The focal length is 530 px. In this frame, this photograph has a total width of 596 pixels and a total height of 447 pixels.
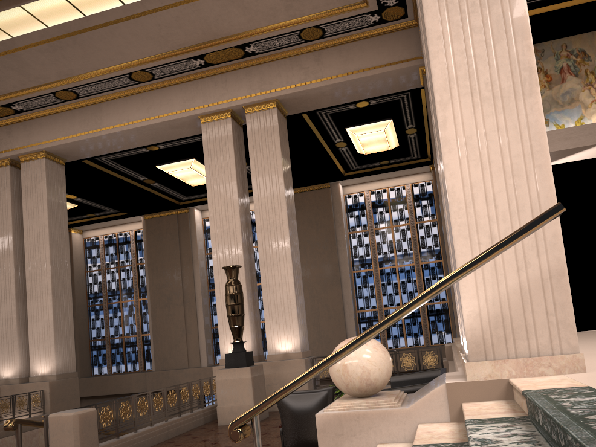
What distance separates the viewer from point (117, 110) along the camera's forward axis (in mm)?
12329

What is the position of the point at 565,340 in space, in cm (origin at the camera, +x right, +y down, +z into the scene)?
(176, 77, 344)

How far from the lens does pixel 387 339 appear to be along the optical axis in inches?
674

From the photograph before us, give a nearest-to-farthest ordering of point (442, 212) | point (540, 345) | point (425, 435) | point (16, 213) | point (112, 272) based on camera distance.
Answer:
point (425, 435), point (540, 345), point (442, 212), point (16, 213), point (112, 272)

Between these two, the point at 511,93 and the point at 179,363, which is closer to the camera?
the point at 511,93

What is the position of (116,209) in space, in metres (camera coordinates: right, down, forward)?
(-6.23, -0.45, 18.50)

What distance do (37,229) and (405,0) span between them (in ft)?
30.8

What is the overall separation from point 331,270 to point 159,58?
28.7 feet

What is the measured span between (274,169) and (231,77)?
2.22 metres

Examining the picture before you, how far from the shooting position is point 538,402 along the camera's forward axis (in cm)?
239

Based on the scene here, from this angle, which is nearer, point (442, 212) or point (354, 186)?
point (442, 212)

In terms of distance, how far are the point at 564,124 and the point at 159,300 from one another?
13984 millimetres

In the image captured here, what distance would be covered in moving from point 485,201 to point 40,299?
1136 centimetres

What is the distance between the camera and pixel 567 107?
9972 mm

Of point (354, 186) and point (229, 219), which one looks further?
point (354, 186)

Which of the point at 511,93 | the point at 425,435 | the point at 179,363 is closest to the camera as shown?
the point at 425,435

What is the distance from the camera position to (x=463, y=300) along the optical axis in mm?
3658

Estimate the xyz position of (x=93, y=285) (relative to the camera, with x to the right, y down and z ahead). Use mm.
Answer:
(-7905, 2391, 20442)

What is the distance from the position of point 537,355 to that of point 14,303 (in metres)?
12.2

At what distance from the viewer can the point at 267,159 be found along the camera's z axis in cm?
1133

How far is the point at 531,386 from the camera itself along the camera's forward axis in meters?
2.98

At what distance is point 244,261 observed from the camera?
11095mm

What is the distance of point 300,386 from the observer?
10.7 ft
